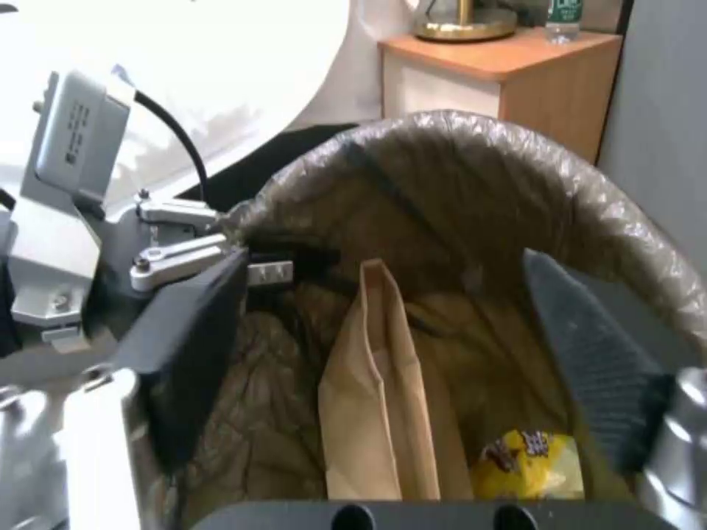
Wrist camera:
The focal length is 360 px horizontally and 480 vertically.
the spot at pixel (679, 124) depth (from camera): 62.6 cm
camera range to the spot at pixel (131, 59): 63.0 cm
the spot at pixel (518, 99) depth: 58.3 cm
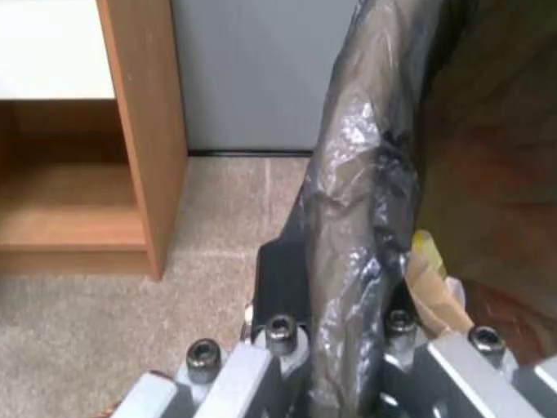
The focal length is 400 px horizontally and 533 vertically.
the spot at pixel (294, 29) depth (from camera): 81.9 cm
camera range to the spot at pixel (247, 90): 88.8 cm
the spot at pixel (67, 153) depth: 85.0 cm
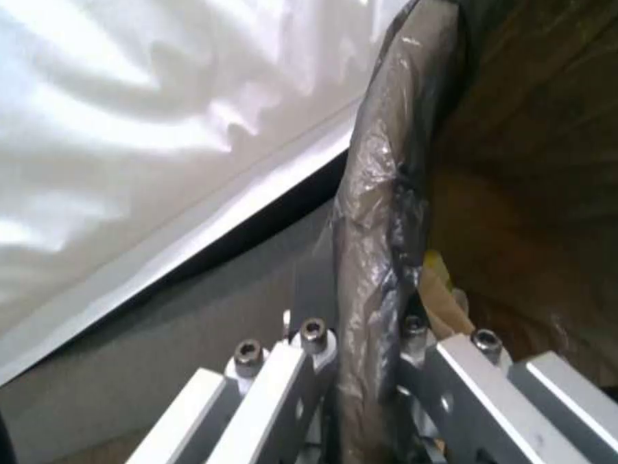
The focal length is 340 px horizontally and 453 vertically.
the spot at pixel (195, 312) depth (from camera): 37.7 cm
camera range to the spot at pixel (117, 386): 36.2 cm
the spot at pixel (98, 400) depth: 35.9 cm
